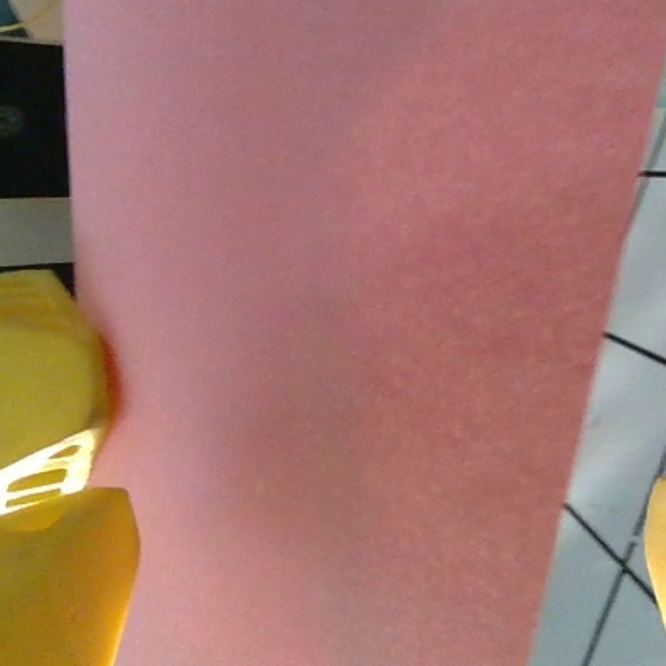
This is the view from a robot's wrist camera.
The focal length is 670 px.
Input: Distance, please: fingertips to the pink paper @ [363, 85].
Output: 5.9cm
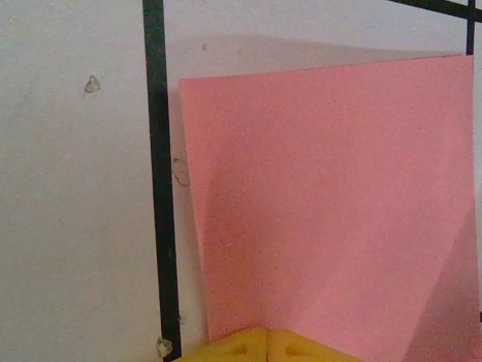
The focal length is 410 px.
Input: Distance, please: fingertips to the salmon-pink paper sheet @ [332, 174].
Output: 4.5cm
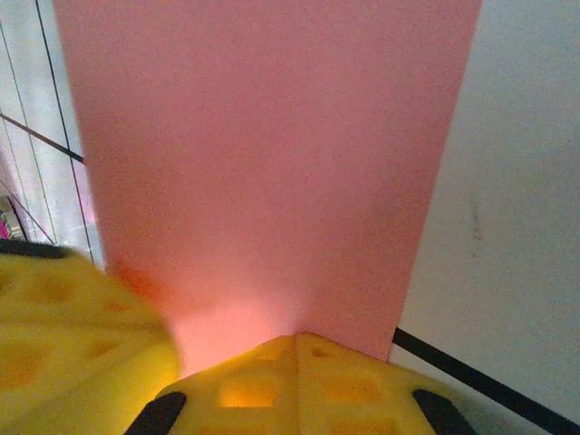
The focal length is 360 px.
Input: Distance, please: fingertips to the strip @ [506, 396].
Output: 4.9cm
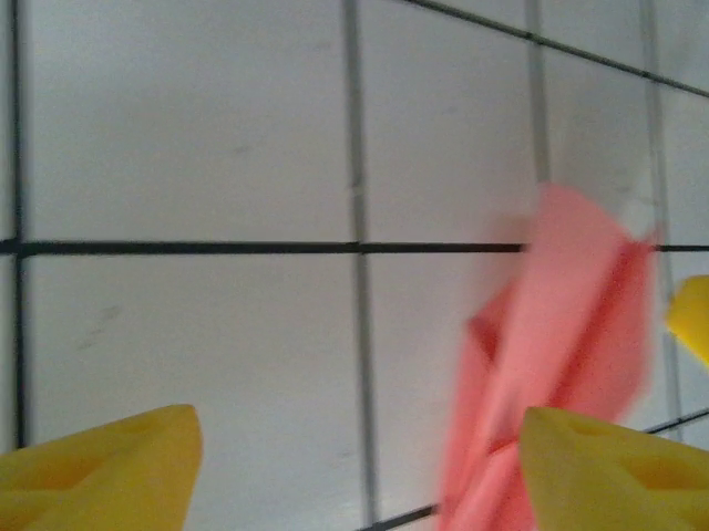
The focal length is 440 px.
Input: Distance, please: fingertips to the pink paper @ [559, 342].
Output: 12.1cm
